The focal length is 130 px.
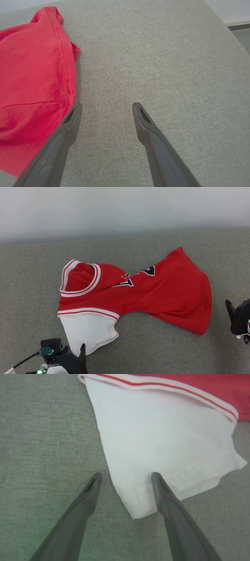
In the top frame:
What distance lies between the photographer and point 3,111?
0.425ft

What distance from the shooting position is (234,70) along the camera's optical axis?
22.2 cm

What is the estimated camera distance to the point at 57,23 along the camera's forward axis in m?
0.200

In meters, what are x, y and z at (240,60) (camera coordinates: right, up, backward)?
(0.196, 0.055, -0.233)

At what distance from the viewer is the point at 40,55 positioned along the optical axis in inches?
6.11

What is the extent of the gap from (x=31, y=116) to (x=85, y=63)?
10.7 centimetres

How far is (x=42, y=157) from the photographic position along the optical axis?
0.057 m

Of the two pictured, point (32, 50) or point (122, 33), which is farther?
point (122, 33)

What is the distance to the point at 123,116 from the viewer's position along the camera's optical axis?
16.7 centimetres

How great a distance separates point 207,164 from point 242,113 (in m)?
0.093

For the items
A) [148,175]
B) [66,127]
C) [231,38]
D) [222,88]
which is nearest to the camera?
[66,127]

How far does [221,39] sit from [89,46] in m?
0.239

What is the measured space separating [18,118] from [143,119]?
0.141 m

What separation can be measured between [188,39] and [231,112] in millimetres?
137

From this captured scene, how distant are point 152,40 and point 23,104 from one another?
8.48 inches

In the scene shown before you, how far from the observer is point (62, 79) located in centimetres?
15.2

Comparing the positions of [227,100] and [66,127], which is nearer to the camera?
[66,127]

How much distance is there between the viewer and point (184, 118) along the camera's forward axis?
17.5cm

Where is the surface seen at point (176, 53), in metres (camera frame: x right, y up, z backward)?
(0.082, 0.065, -0.221)

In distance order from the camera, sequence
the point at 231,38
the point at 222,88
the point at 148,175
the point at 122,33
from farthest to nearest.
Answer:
1. the point at 231,38
2. the point at 122,33
3. the point at 222,88
4. the point at 148,175

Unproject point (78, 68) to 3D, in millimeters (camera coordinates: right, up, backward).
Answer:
(-72, 38, -193)

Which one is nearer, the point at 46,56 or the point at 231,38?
the point at 46,56

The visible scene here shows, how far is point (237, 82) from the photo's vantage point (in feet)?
0.691
